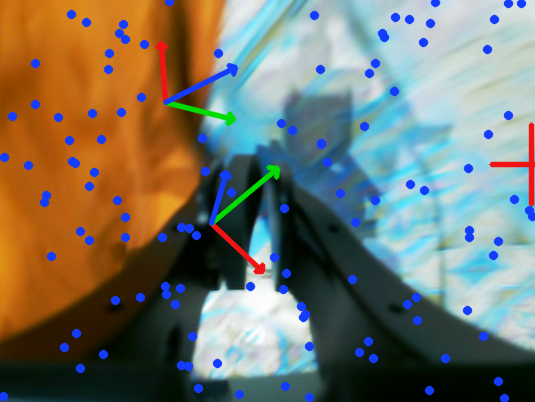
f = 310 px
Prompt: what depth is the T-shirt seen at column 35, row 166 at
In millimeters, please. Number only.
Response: 187

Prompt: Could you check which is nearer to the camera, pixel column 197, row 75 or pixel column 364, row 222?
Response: pixel column 197, row 75

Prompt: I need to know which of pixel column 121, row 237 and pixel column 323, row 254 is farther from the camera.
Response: pixel column 121, row 237

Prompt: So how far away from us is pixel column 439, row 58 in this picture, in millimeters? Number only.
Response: 183

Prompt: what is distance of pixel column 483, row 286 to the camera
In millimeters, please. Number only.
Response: 243

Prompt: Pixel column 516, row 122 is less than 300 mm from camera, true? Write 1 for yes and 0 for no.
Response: 1

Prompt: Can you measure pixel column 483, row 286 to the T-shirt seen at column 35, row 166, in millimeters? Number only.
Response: 333

